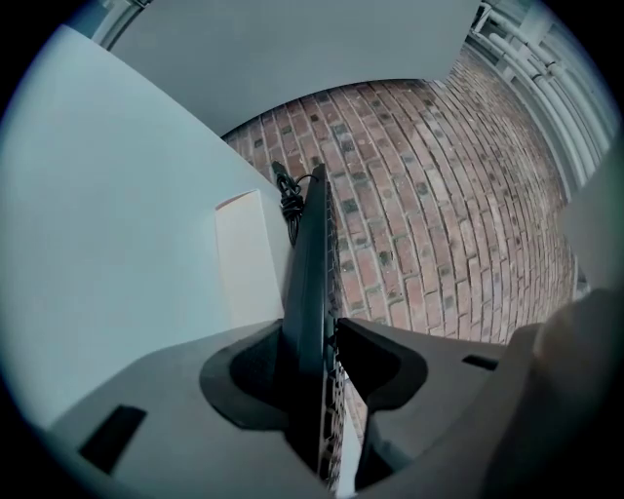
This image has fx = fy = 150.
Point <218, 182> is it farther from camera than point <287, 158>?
no
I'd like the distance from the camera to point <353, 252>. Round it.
42 centimetres
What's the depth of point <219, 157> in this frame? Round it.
16 centimetres
